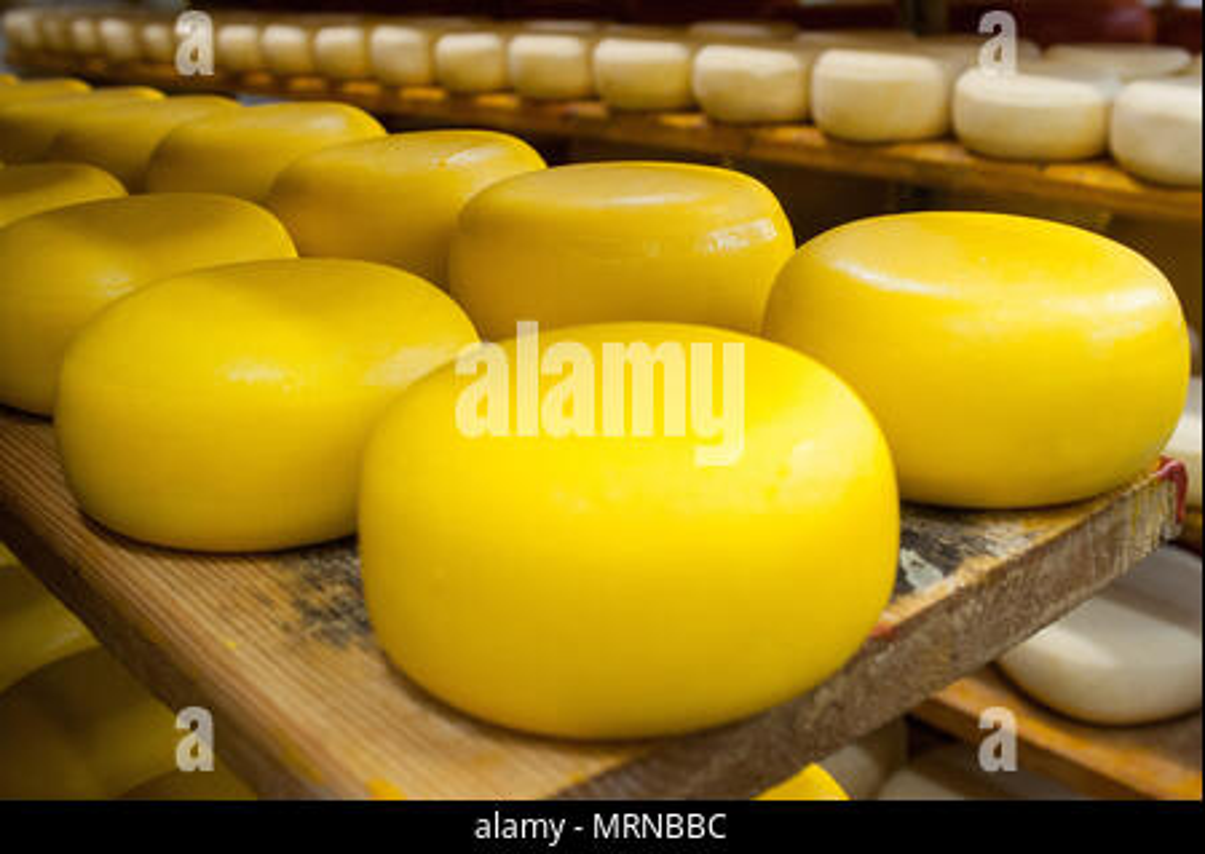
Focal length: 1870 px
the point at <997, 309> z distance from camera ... 1001 millimeters
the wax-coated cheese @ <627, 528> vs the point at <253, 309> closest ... the wax-coated cheese @ <627, 528>
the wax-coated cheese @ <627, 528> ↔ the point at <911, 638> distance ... 185 millimeters
